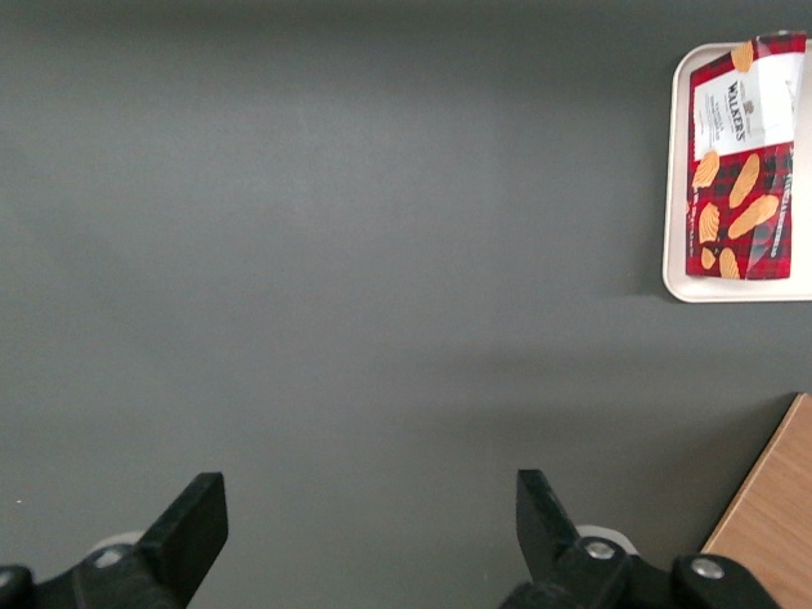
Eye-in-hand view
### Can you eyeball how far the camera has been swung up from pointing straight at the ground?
About 8°

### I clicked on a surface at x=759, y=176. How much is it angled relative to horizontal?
About 78°

